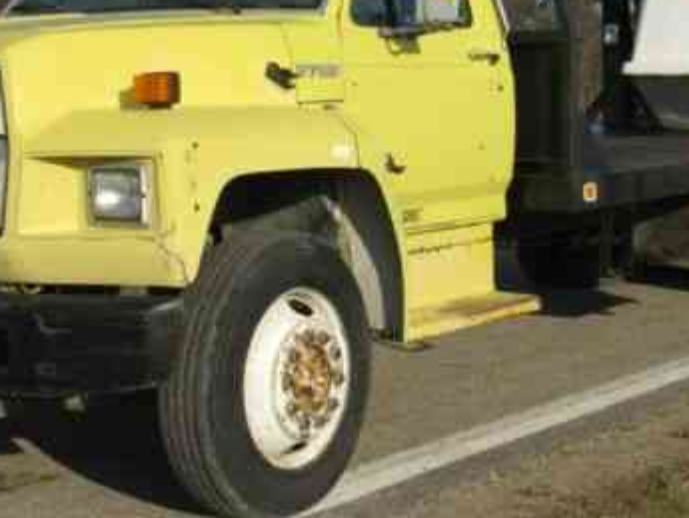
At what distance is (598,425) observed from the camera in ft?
22.3

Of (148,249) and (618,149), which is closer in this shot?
(148,249)

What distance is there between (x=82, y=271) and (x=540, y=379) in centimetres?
366

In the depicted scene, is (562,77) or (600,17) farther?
(600,17)

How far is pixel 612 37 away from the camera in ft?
36.7

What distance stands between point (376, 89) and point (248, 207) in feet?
2.98

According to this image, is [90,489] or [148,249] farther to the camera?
[90,489]

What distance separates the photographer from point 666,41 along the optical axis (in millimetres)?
10560

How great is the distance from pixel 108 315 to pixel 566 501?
188 centimetres

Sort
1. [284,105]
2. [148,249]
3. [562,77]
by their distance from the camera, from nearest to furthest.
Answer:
[148,249], [284,105], [562,77]

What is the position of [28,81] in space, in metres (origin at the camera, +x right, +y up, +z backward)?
(-1.02, 0.58, -4.88)

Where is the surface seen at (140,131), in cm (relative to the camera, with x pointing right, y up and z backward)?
(-65, 41, -485)

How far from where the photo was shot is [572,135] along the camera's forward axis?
23.9 ft

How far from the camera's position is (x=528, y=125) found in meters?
7.36

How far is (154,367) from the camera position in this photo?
4.73m

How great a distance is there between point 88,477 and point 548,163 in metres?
2.71

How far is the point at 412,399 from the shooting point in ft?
24.5

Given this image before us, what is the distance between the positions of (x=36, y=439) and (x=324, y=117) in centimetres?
211

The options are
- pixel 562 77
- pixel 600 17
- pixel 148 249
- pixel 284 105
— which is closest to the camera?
pixel 148 249

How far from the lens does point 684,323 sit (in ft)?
31.4

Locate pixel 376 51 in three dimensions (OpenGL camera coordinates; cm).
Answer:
(13, 86, -624)

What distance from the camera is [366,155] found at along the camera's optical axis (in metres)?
5.78

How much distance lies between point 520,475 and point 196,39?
210cm
